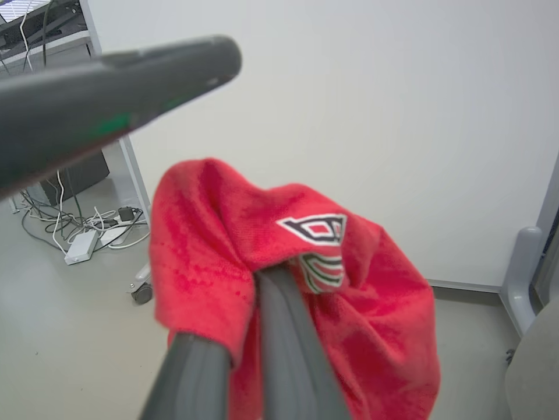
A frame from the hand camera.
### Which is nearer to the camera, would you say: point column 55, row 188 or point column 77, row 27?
point column 77, row 27

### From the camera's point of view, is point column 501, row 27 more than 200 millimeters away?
yes

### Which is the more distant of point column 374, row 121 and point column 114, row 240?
point column 114, row 240

